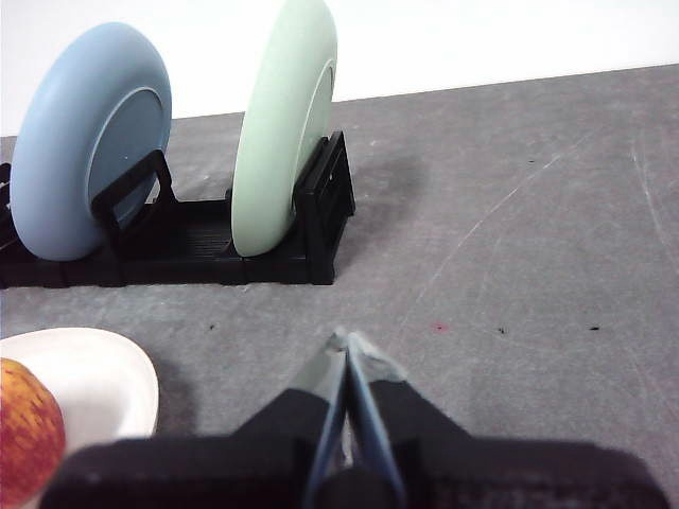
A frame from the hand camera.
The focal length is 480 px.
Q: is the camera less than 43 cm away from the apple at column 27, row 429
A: Yes.
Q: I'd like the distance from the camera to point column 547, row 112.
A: Roughly 58.0 cm.
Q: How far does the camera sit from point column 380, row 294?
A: Roughly 34.1 cm.
